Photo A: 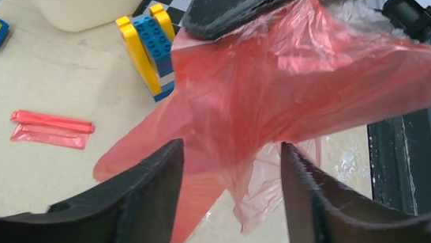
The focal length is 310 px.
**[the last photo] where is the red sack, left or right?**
Right.

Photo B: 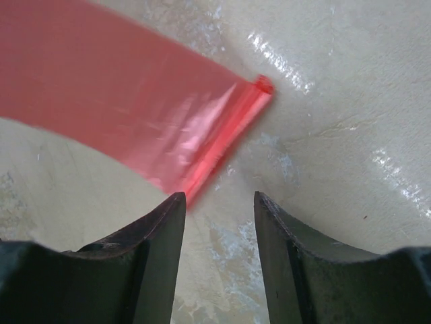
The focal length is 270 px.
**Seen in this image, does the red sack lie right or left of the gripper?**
Left.

